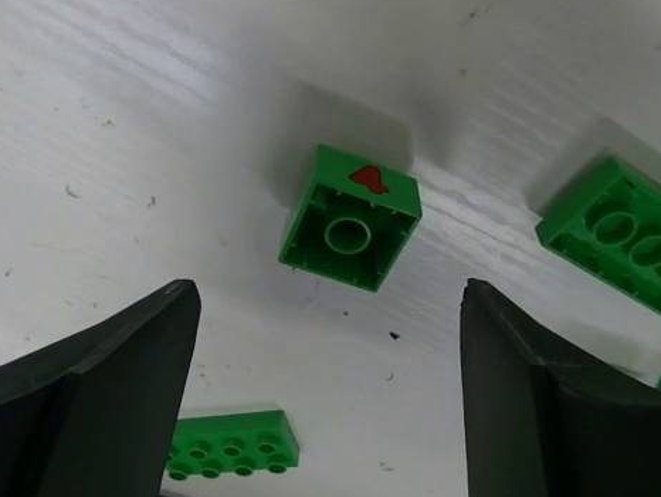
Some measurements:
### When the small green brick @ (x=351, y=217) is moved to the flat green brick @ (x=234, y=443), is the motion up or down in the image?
down

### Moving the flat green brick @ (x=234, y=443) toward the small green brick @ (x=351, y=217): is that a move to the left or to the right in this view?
right

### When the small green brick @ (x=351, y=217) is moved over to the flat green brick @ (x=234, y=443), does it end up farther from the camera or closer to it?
farther

